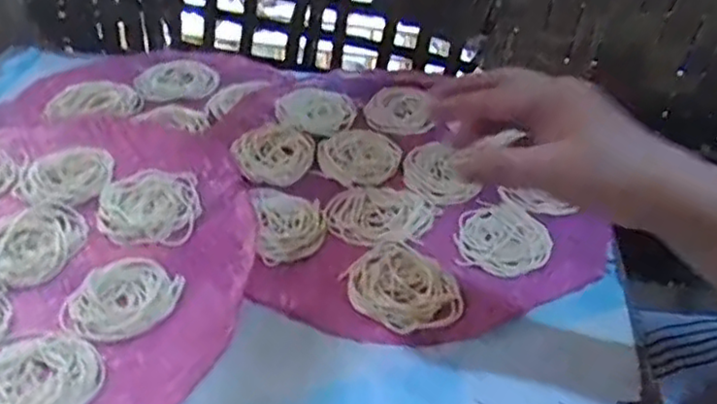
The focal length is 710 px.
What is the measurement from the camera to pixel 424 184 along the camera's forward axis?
0.594 m

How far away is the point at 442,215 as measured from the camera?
563 mm

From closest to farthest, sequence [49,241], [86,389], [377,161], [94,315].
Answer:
[86,389] < [94,315] < [49,241] < [377,161]

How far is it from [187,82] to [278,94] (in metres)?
0.095

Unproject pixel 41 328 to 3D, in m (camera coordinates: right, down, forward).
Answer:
(-0.202, 0.081, 0.454)

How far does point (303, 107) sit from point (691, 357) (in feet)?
1.550

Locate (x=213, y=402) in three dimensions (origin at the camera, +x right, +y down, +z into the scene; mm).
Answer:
(-85, 118, 419)

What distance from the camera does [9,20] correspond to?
2.988ft

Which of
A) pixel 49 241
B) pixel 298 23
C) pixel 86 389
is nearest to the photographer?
pixel 86 389

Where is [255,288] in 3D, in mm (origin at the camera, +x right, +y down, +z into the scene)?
(-71, 60, 491)

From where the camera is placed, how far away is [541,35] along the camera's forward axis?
88.0cm

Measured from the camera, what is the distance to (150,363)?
0.439 metres

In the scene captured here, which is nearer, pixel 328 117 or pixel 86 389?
pixel 86 389

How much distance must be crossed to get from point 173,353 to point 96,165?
0.686 feet

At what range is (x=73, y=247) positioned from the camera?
0.511m

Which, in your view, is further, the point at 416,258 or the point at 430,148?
the point at 430,148

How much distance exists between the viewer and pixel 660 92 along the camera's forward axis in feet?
3.039

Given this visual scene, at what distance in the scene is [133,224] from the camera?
0.526m

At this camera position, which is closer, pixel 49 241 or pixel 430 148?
pixel 49 241

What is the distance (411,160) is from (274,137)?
0.405ft

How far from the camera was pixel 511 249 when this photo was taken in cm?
52.9

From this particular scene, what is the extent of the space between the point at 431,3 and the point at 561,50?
0.574ft

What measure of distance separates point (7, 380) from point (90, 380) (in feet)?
0.155
